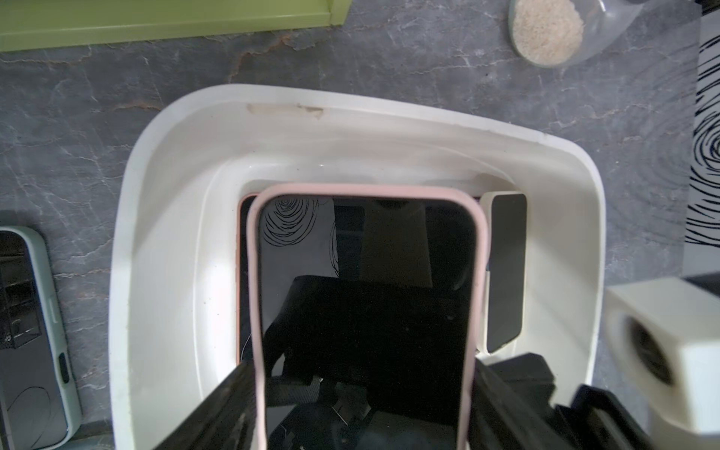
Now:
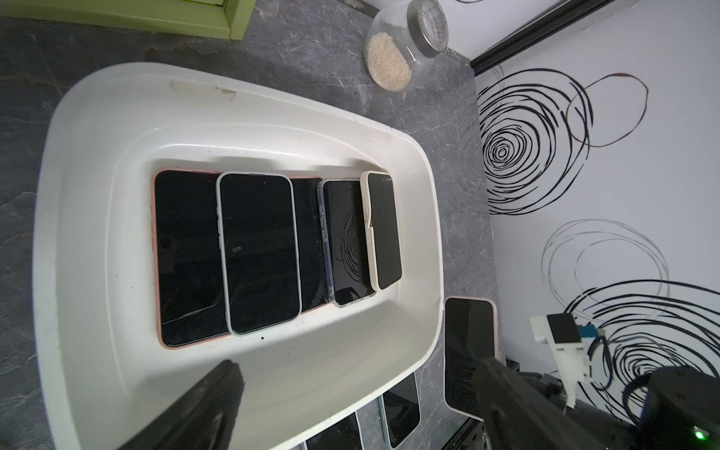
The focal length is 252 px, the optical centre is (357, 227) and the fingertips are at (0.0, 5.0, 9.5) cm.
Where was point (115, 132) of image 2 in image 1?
[200, 162]
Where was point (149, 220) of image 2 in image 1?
[235, 248]
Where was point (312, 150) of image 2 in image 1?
[421, 163]
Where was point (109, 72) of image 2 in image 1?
[181, 105]
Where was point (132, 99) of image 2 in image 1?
[210, 129]
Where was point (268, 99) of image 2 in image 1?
[364, 112]
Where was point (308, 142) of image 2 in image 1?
[416, 155]
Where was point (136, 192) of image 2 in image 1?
[226, 216]
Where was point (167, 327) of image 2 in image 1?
[244, 358]
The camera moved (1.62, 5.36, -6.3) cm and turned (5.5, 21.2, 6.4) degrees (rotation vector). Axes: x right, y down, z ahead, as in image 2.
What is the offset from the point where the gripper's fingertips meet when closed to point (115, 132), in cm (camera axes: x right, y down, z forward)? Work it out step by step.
Same point in image 1: (200, 162)
Lens distortion: small
With the camera's turn undone = (200, 162) rotated by (-5.5, -21.2, -6.4) degrees = (19, 197)
Disparity in x = 19 - 115 = -96 px
Pixels from centre = 19 - 357 = -338 px
Depth = (focal length * move right - pixels from centre * move ahead) / disparity = (252 * 1.62 - (-338) * (-6.3)) / (-96) = (408.24 - 2129.4) / (-96) = -1721.16 / (-96) = 17.9 cm
Right of the camera ≈ -17.3 cm
Down from the camera ≈ -6.4 cm
Offset = (right, down, depth) - fingertips = (-17.3, -6.4, 17.9) - (0.0, 5.0, 9.5) = (-17.3, -11.4, 8.4) cm
Between the fingers? no
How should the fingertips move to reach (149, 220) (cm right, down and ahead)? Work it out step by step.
Same point in image 1: (235, 248)
Lens distortion: small
With the camera's turn undone = (235, 248) rotated by (-5.5, -21.2, -6.4) degrees = (89, 308)
Disparity in y = 308 - 220 = 88 px
Pixels from centre = 308 - 227 = 81 px
Depth = (focal length * move down - pixels from centre * move ahead) / disparity = (252 * 5.36 - 81 * (-6.3)) / 88 = (1350.72 - (-510.3)) / 88 = 1861.02 / 88 = 21.1 cm
Right of the camera = (x - centre x) * depth / focal length = (149 - 357) * 21.1 / 252 = -17.4 cm
Down from the camera = (y - centre y) * depth / focal length = (220 - 227) * 21.1 / 252 = -0.6 cm
Offset = (right, down, depth) - fingertips = (-17.4, -0.6, 21.1) - (0.0, 5.0, 9.5) = (-17.4, -5.6, 11.6) cm
Between the fingers? no
